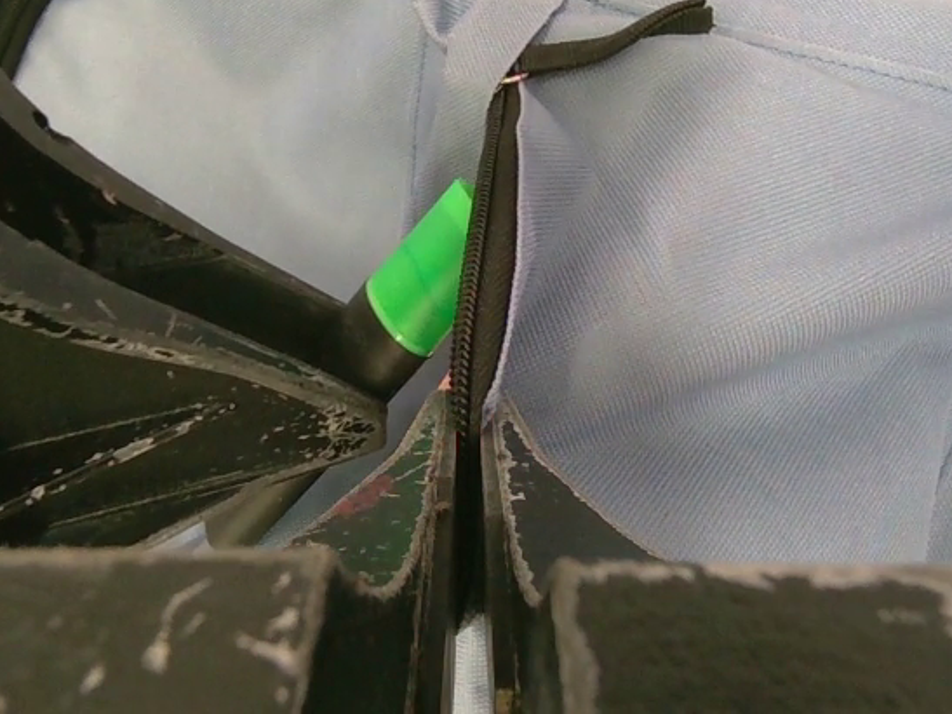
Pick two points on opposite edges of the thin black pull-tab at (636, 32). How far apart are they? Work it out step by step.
Physical size ≈ 6.7 cm
Opposite edges: (515, 66), (713, 11)
Apparent size = √((713 - 515)² + (66 - 11)²) = 205 px
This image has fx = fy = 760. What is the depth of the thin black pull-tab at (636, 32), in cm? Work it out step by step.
Depth = focal length × physical size / apparent size = 760 × 6.7 / 205 = 24.8 cm
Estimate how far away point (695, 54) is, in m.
0.246
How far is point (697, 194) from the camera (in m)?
0.239
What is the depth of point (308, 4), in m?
0.311
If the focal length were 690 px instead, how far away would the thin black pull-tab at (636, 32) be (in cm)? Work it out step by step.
Depth = focal length × physical size / apparent size = 690 × 6.7 / 205 = 22.6 cm
